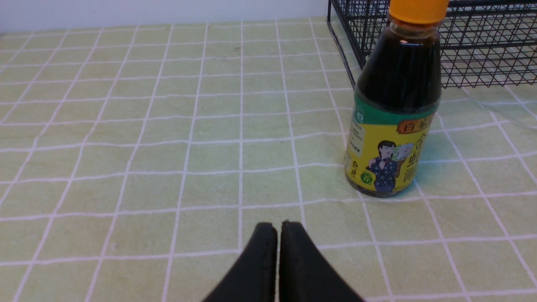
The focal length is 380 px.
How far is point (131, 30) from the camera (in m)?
0.52
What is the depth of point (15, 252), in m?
0.27
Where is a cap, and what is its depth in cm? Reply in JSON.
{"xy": [416, 11], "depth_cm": 20.8}
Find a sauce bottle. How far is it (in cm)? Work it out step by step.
Pixel: (397, 89)
Endpoints: (355, 89), (438, 102)
Apparent size = sqrt((438 - 355)**2 + (102 - 89)**2) = 84 px
Real size ~ 5.3 cm
Depth = focal length * real size / apparent size = 380 * 5.3 / 84 = 24.0 cm
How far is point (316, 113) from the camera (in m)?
0.38
